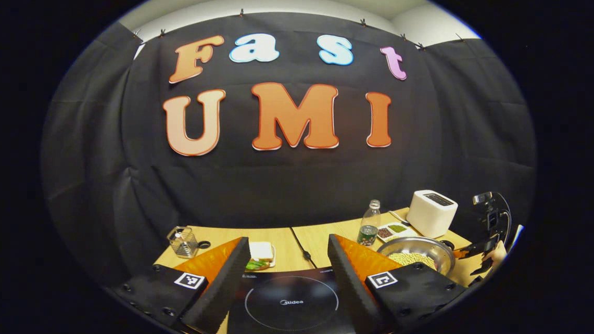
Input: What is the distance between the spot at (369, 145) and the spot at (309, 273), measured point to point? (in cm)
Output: The spot at (369, 145) and the spot at (309, 273) sit about 64.4 centimeters from each other.
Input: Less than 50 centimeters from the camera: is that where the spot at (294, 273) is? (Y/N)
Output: Y
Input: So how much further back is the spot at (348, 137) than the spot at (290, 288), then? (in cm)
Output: The extra depth of the spot at (348, 137) over the spot at (290, 288) is 43.9 centimeters.
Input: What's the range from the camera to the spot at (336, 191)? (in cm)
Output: The z-distance from the camera to the spot at (336, 191) is 72.1 centimeters.
